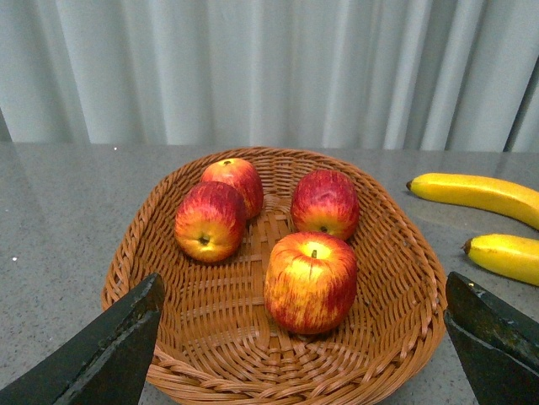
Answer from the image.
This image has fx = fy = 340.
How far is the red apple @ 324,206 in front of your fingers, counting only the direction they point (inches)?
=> about 7.7 inches
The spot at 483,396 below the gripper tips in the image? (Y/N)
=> Y
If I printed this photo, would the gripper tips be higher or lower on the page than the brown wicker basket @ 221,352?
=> higher
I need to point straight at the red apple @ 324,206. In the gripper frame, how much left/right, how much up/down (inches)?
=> 1.7 inches to the right and 3.4 inches down
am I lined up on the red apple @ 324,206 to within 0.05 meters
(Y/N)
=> N
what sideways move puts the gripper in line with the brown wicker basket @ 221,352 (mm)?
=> 43 millimeters to the left
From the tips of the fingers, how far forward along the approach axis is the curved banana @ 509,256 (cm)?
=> about 17.8 centimeters
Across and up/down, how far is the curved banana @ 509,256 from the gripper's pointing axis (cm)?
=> 22.5 centimeters to the right and 13.3 centimeters down
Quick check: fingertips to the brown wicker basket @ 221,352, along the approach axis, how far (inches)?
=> about 3.1 inches
